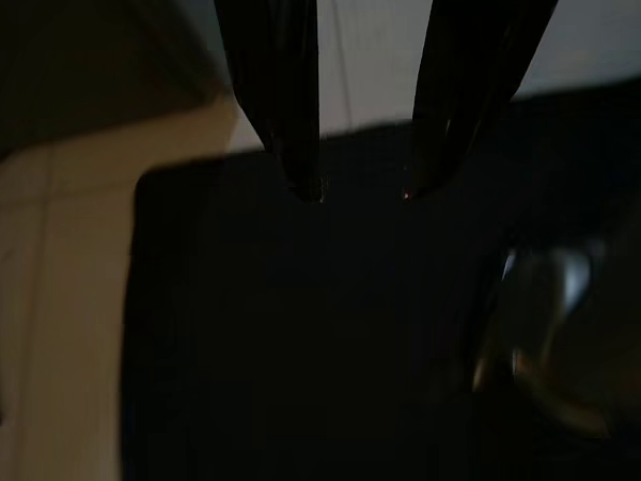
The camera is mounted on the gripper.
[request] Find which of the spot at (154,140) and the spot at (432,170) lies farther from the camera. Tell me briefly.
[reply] It's the spot at (154,140).
